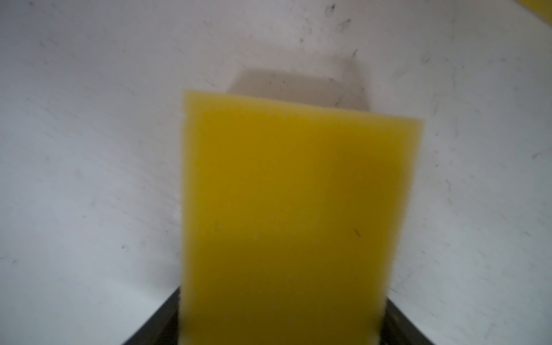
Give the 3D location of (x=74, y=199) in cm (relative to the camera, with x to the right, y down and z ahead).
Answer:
(-8.9, 1.3, 8.6)

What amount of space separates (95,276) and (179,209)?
5.3cm

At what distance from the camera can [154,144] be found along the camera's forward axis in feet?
0.27

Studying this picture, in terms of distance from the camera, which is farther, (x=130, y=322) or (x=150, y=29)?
(x=130, y=322)

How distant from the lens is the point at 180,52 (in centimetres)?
7.5

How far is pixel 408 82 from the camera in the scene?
0.08 meters

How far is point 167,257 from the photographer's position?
0.09 metres

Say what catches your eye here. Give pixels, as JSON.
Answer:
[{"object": "yellow sponge", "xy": [292, 209]}]

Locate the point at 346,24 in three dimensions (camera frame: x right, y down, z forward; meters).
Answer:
(0.027, -0.051, 0.074)

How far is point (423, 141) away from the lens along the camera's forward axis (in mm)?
80

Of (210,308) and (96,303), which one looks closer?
(210,308)

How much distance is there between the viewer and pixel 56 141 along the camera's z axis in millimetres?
82

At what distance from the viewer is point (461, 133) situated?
0.261 feet

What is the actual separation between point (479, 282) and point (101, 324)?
0.18 meters

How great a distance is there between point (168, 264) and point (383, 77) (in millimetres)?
122

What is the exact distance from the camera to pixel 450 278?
91mm

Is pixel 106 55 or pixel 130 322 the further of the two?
pixel 130 322

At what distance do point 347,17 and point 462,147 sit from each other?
0.07 m
